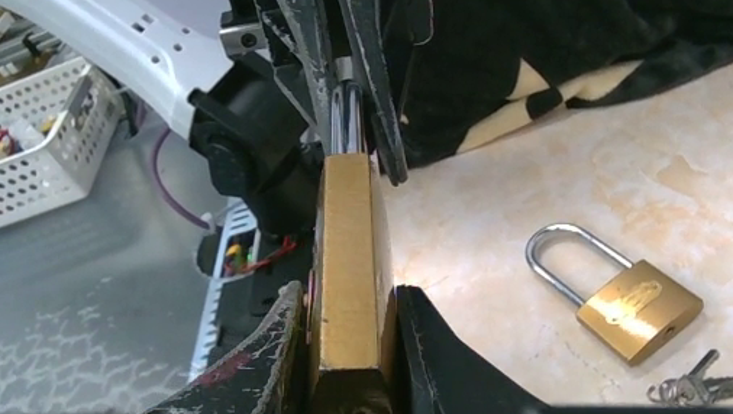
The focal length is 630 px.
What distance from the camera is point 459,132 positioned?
527 millimetres

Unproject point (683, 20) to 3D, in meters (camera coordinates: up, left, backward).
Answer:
(0.144, -0.245, -0.477)

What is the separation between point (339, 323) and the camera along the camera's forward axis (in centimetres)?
9.2

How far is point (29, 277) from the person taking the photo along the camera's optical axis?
655mm

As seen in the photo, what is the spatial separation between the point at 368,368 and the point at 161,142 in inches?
27.66

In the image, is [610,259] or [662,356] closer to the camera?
[662,356]

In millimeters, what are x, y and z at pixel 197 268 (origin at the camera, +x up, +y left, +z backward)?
(-55, 149, -559)

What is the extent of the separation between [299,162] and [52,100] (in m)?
0.493

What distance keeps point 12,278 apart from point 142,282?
0.193 metres

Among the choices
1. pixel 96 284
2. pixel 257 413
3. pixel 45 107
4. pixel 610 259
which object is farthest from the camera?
pixel 45 107

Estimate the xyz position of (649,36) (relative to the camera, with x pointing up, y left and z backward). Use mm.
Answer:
(130, -217, -473)

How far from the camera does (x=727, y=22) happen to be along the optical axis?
1.557 feet

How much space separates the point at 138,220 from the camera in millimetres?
650

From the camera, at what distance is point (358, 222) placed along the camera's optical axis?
0.108 metres

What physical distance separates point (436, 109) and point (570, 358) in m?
0.234

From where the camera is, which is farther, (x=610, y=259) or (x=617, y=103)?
(x=617, y=103)

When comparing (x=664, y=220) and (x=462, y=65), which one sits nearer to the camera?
(x=664, y=220)

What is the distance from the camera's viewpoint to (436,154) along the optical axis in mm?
537

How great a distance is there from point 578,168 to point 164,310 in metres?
0.359

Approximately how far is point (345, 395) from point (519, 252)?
14.48 inches

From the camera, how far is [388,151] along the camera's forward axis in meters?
0.170

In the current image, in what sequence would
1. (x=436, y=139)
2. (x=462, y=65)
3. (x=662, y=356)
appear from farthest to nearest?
1. (x=436, y=139)
2. (x=462, y=65)
3. (x=662, y=356)

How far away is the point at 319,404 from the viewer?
89 millimetres
